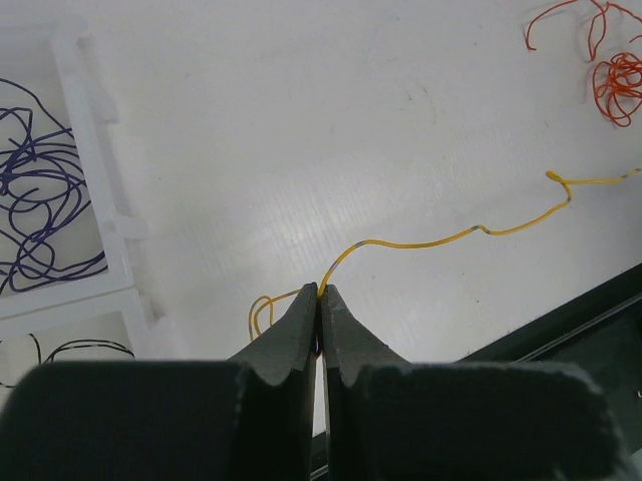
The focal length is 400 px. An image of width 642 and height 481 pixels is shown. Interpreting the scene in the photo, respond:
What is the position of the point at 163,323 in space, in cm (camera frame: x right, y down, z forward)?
(-11.9, 5.7, 29.2)

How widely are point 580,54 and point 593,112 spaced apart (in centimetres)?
5.8

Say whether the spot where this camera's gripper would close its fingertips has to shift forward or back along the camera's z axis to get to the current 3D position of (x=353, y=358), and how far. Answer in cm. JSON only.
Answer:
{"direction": "back", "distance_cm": 7.1}

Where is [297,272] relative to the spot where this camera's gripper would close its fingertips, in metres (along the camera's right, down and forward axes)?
(-0.019, 0.003, 0.167)

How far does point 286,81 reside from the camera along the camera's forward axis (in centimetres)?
31.6

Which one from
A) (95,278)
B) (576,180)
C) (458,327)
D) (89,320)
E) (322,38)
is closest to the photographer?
(95,278)

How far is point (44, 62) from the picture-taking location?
0.27 m

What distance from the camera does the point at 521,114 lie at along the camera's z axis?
0.36 meters

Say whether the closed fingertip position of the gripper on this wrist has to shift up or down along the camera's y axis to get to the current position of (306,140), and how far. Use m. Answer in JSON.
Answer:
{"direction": "up", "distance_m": 0.103}

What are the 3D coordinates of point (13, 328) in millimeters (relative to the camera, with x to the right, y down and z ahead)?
(-163, 43, 205)

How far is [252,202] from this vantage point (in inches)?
12.16

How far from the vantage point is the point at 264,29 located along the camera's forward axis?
0.31 meters

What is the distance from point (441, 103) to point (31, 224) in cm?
33.6

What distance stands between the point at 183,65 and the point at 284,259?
167 mm

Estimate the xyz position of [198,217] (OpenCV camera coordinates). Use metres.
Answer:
(-0.095, -0.022, 0.299)

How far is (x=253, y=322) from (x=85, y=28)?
0.25m

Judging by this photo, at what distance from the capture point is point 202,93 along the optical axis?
0.30m

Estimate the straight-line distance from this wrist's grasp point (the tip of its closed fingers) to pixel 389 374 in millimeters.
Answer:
117

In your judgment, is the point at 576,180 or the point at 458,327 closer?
the point at 458,327

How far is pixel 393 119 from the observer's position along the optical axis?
33.6 centimetres

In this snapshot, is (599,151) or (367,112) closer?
(367,112)

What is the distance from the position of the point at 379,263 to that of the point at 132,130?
21.8 cm

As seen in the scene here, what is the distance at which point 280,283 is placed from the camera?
313 mm

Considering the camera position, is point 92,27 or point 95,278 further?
point 92,27

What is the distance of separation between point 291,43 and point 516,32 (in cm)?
21.5

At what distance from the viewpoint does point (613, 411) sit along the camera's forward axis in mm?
379

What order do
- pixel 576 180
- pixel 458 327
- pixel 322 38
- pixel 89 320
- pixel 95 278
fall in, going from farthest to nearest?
pixel 576 180 > pixel 458 327 > pixel 322 38 > pixel 89 320 > pixel 95 278
